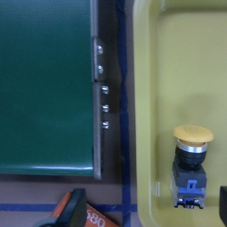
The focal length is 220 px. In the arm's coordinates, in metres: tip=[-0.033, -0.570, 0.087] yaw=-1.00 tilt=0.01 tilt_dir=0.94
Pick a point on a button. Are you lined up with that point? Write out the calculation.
Button: at (189, 166)
Spot straight below the gripper: (147, 164)
Gap right in the image ≈ 0.041 m
Gap up in the image ≈ 0.001 m
Image right, in the arm's axes = (cos(yaw), sin(yaw)) = (cos(-1.00), sin(-1.00)) = (0.540, -0.841)
Image up, in the arm's axes = (-sin(yaw), cos(yaw)) = (0.841, 0.540)
Move = gap right × image right + gap up × image up = 0.041 × (0.540, -0.841) + 0.001 × (0.841, 0.540) = (0.023, -0.034) m
New position = tip + move = (-0.033, -0.570) + (0.023, -0.034) = (-0.010, -0.604) m
Length of the move = √(0.023² + (-0.034)²) = 0.041 m
Lined up (within 0.02 m)? 0.041 ≥ 0.02, so no
